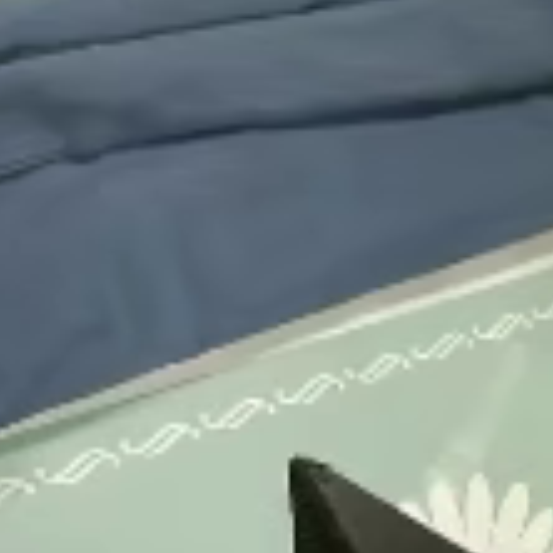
**Camera-to-point at (57, 500) range? [cm]**
approx. 41.7 cm

**how far away is the point at (475, 52) from the camera in this shot
[cm]**
approx. 54.4 cm

**What depth would a depth sensor at the camera report for the point at (166, 415)? [cm]**
approx. 44.4 cm

**camera to the point at (361, 137) distance pls
[cm]**
approx. 51.0 cm

